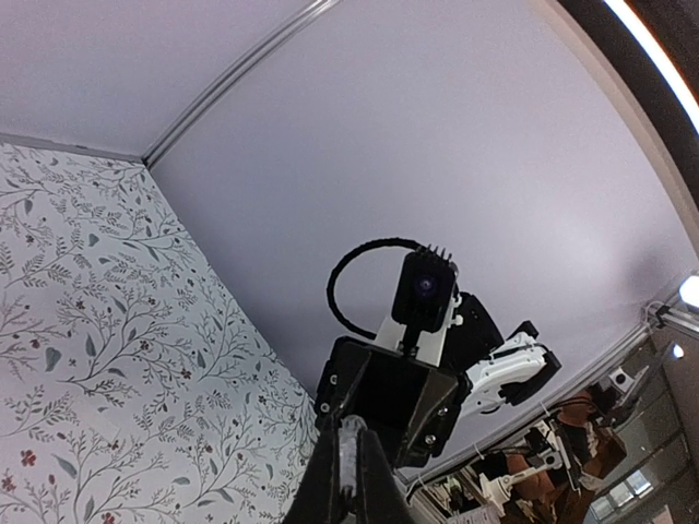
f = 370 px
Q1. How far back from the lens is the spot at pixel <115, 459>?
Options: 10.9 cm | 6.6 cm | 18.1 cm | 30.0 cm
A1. 30.0 cm

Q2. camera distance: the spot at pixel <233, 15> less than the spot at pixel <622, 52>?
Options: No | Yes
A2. Yes

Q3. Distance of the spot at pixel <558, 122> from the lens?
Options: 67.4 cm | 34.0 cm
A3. 67.4 cm

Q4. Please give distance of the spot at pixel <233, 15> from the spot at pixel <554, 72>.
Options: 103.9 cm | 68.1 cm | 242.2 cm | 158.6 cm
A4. 68.1 cm

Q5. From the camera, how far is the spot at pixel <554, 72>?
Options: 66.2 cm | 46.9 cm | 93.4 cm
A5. 66.2 cm

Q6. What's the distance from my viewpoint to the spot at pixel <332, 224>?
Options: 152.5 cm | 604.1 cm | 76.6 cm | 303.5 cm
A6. 76.6 cm

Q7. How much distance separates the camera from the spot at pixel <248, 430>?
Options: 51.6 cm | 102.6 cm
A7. 51.6 cm

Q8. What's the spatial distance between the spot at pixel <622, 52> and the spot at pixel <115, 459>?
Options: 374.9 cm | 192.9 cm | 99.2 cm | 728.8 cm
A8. 192.9 cm

